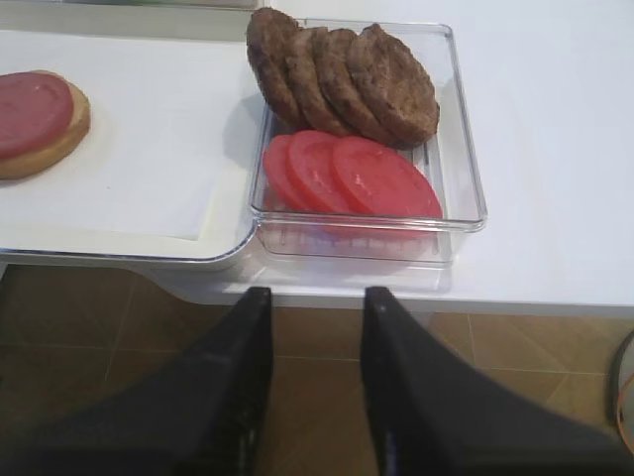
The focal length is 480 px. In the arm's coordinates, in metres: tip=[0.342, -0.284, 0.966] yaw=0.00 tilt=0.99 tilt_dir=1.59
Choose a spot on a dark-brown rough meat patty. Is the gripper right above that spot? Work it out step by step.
Dark-brown rough meat patty: at (394, 86)
Spot straight below the gripper: (326, 445)
Offset right in the picture ≈ 0.051 m
Offset up in the picture ≈ 0.227 m
Picture right, in the arm's axes = (cos(yaw), sin(yaw)) = (cos(0.00), sin(0.00)) = (1.000, 0.000)
Picture up, in the arm's axes = (-sin(yaw), cos(yaw)) = (0.000, 1.000)
Move = offset right · picture right + offset up · picture up = 0.051 · (1.000, 0.000) + 0.227 · (0.000, 1.000) = (0.051, 0.227) m
New position = tip + move = (0.342, -0.284) + (0.051, 0.227) = (0.393, -0.057) m
Length of the move = √(0.051² + 0.227²) = 0.233 m
Lined up (within 0.02 m)? 0.233 ≥ 0.02, so no
